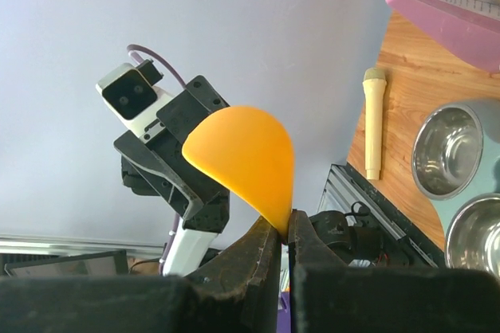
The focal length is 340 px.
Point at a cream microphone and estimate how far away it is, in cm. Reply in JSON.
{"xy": [374, 122], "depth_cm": 70.0}
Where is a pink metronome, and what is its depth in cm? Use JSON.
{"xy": [485, 15], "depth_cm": 36.8}
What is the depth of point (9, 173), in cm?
73.0
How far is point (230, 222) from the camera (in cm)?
90.6
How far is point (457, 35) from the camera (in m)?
0.396
